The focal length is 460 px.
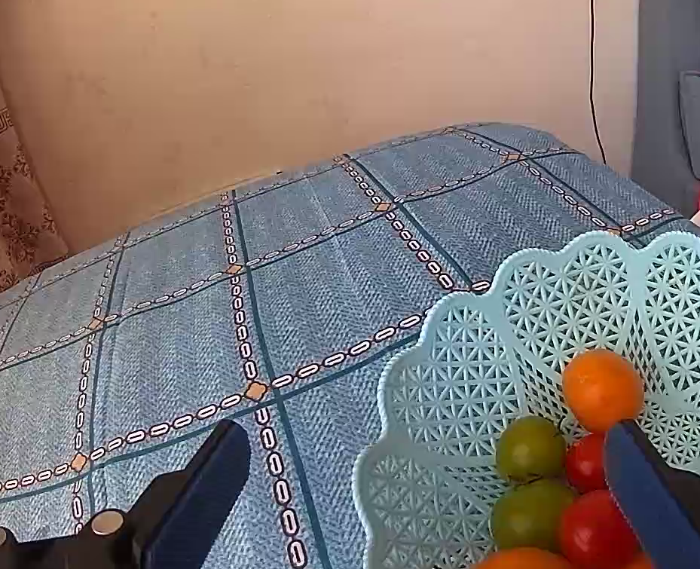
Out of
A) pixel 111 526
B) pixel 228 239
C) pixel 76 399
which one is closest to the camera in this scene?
pixel 111 526

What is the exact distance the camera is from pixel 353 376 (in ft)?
0.81

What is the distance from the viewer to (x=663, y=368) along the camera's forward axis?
184 millimetres

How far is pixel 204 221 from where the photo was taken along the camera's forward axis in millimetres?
438

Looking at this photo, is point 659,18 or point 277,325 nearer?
point 277,325

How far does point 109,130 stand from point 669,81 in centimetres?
153.7

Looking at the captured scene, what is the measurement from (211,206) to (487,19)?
0.94m

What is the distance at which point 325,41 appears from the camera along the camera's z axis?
3.162 ft

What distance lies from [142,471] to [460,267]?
0.23m

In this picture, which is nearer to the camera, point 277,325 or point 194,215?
point 277,325

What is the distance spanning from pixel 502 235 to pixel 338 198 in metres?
0.16

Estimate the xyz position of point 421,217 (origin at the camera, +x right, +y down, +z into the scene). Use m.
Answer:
(0.052, -0.050, 0.339)

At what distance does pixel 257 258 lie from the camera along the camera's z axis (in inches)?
14.26

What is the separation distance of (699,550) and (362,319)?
231 millimetres

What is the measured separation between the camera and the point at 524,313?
0.20 metres

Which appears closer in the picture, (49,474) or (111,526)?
(111,526)

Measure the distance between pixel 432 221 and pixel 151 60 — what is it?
885mm

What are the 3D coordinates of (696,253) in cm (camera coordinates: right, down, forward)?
(16.2, -1.6, 17.4)

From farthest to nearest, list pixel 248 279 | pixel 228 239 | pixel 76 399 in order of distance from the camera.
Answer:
1. pixel 228 239
2. pixel 248 279
3. pixel 76 399

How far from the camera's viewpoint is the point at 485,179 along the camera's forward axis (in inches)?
14.46

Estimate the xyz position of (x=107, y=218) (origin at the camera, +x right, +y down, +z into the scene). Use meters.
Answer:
(-0.621, -0.168, 1.055)

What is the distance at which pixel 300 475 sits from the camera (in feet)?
0.68

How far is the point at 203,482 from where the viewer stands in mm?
89
